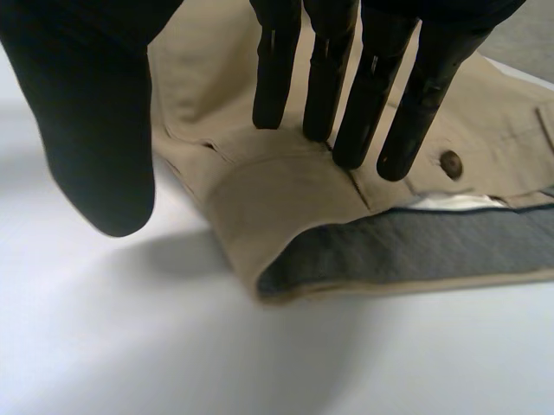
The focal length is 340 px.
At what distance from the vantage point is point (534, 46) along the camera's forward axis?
2.052ft

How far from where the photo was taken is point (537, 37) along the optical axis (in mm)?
619

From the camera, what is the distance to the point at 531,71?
638mm

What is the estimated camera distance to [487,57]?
687 millimetres
